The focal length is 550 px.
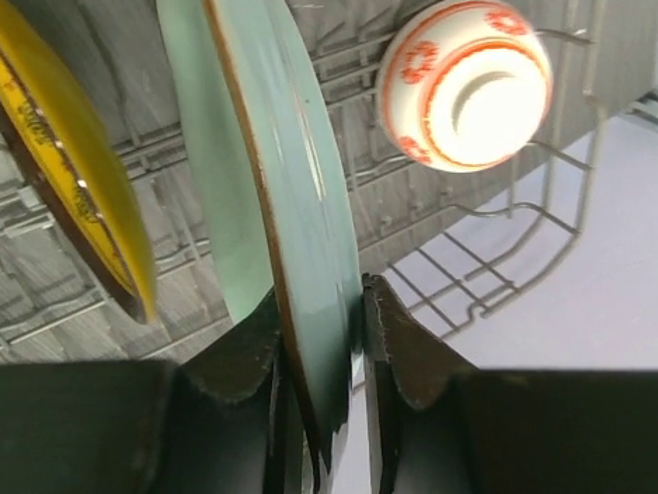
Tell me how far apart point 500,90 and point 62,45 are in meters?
0.22

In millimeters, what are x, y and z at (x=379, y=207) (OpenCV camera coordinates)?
(38, -30, 413)

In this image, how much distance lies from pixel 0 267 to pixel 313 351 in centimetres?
26.8

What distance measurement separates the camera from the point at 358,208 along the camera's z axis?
402 mm

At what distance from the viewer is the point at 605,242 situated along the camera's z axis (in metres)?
0.48

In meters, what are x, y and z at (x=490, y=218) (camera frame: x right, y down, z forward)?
(0.144, -0.026, 0.485)

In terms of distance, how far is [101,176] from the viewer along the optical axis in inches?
6.42

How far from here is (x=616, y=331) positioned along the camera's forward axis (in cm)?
42.6

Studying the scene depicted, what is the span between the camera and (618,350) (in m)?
0.42

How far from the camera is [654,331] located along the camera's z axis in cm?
41.7

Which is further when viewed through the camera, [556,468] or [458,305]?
[458,305]

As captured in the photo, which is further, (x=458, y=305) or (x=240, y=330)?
(x=458, y=305)

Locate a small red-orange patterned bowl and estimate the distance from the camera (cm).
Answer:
(466, 82), 29.7 cm

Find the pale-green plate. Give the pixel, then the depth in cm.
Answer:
(278, 149), 9.0 cm

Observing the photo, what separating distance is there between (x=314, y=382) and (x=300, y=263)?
0.02 m

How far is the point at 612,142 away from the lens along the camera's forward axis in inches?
21.59

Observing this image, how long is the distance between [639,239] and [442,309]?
7.24 inches

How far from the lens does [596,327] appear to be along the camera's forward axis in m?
0.43
